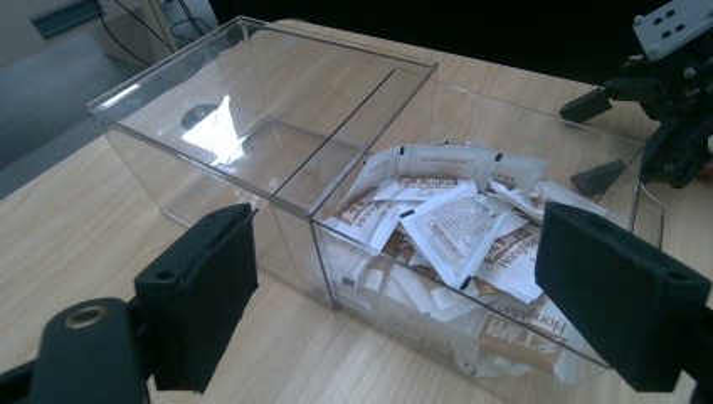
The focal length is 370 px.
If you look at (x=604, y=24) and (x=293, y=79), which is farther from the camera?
(x=604, y=24)

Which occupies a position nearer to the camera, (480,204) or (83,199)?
(480,204)

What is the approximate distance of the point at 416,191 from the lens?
0.812ft

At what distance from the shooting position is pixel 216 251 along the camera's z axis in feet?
0.24

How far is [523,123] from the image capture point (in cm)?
23.5

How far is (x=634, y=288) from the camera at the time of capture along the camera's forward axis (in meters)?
0.07

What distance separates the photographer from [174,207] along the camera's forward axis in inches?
11.42

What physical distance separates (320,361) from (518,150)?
0.19 metres

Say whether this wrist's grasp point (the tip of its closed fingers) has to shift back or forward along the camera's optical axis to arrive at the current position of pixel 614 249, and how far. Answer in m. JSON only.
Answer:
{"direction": "back", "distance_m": 0.039}

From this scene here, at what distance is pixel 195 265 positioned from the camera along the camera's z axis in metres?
0.07

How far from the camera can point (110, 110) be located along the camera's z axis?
248mm

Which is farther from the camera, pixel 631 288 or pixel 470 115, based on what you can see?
pixel 470 115

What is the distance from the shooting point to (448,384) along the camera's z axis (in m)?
0.22

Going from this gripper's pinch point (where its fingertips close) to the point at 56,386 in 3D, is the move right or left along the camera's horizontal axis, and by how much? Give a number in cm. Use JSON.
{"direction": "left", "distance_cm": 4.9}

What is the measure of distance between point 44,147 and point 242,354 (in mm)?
1564

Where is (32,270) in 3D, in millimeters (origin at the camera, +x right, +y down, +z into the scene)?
(-258, 55, 289)

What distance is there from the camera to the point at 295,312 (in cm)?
25.6

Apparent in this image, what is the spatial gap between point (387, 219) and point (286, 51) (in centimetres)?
18.1

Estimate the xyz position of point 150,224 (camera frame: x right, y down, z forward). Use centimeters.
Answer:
(-17.7, 2.0, 31.4)

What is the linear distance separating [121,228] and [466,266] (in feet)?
0.94

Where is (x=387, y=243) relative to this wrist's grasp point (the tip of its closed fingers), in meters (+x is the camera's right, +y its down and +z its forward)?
(0.010, 0.019, 0.114)

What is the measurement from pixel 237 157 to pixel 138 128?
3.93 inches

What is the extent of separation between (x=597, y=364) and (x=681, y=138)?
20.4cm

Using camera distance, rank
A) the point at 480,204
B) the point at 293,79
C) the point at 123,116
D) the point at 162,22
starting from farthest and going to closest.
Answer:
the point at 162,22 → the point at 293,79 → the point at 123,116 → the point at 480,204

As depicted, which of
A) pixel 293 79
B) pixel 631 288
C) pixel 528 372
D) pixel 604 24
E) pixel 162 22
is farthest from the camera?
pixel 162 22

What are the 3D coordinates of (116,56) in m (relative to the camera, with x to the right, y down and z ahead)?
(-1.124, -0.684, 1.704)

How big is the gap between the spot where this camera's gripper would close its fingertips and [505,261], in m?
0.12
